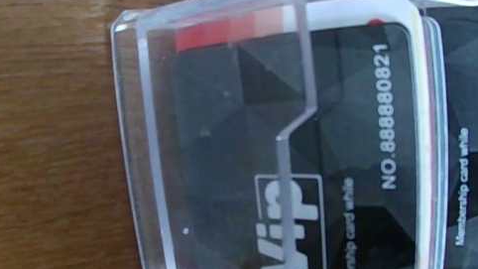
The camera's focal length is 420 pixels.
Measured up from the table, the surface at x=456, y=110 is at 54 mm.
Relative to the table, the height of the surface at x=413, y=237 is 56 mm.
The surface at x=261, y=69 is 33 mm above the table.
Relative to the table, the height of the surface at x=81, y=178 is 0 mm.
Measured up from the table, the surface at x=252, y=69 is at 31 mm.
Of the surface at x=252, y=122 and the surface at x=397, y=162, the surface at x=252, y=122 is lower.
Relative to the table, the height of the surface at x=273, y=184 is 34 mm.
